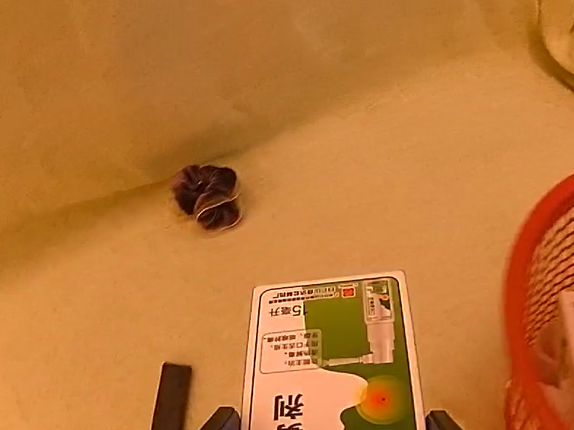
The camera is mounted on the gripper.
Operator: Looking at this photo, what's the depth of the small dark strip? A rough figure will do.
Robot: 14 inches
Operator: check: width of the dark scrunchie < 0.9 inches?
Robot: nope
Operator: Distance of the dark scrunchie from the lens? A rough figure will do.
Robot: 17 inches
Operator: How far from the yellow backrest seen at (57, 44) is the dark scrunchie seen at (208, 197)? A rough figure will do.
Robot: 7 inches
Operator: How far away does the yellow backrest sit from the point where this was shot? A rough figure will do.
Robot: 11 inches
